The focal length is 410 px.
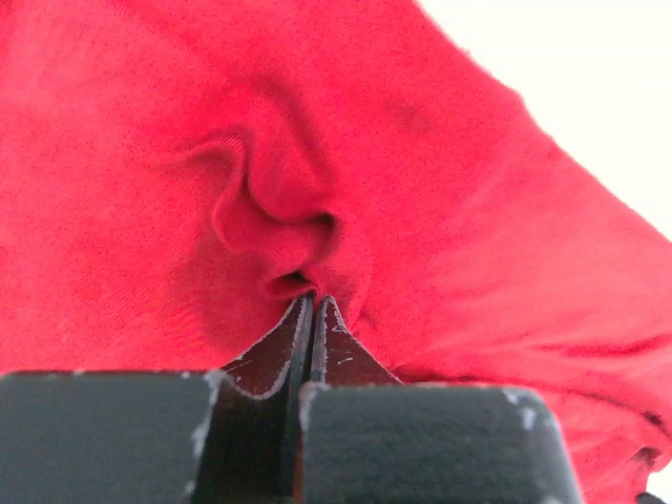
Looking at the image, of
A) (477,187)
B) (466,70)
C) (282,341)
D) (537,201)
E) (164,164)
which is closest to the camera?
(282,341)

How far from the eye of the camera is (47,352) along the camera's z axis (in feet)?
0.458

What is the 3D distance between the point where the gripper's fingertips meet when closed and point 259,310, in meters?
0.029

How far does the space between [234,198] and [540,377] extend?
0.228 meters

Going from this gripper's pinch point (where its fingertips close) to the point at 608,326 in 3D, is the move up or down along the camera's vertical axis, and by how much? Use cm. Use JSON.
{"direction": "down", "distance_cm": 2.8}

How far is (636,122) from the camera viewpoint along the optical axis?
0.210 metres

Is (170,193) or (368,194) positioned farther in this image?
(368,194)

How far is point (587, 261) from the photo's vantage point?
231 millimetres

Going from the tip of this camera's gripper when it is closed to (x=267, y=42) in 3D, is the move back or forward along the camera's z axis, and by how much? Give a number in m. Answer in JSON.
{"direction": "back", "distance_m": 0.023}

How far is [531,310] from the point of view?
0.744 ft

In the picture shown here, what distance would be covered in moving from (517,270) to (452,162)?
0.259 feet

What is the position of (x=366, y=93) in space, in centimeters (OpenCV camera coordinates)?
(1.2, -5.8, 14.8)

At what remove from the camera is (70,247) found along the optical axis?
5.14 inches

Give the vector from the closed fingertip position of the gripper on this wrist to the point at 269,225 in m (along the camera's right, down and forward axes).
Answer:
(-0.019, -0.029, 0.005)

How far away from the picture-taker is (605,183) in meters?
0.219

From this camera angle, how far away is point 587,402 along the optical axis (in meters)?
0.299

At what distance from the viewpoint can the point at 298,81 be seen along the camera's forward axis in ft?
0.446

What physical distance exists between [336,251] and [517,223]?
0.316 ft

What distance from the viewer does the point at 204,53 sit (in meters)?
0.123

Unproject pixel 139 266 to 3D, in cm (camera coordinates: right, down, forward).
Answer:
(-6.7, 0.4, 14.0)

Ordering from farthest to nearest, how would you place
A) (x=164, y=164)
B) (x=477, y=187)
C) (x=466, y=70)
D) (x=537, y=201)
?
(x=537, y=201) > (x=477, y=187) > (x=466, y=70) > (x=164, y=164)

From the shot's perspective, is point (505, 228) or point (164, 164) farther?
point (505, 228)

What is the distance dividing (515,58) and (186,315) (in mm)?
167

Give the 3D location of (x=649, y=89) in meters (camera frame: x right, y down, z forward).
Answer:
(0.158, -0.083, 0.203)

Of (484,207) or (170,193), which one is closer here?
(170,193)

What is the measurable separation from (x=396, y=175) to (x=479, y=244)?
0.058m

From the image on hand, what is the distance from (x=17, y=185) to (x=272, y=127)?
79mm
